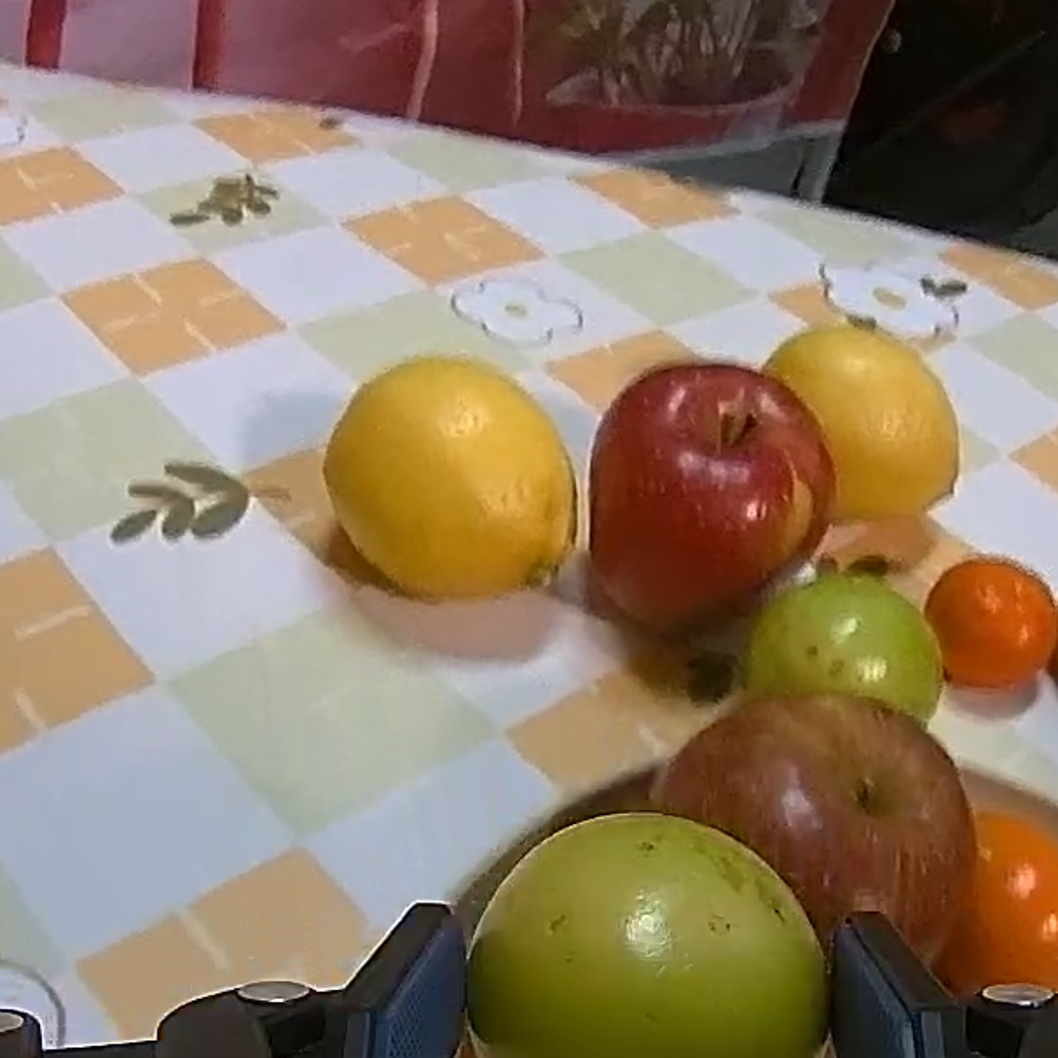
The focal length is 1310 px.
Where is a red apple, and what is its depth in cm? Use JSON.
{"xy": [711, 468], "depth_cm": 29.7}
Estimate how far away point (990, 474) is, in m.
0.421
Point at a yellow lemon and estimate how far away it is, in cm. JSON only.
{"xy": [449, 477], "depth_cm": 29.3}
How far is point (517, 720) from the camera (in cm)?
30.2
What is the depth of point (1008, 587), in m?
0.334
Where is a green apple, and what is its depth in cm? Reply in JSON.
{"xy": [643, 1004], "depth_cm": 13.7}
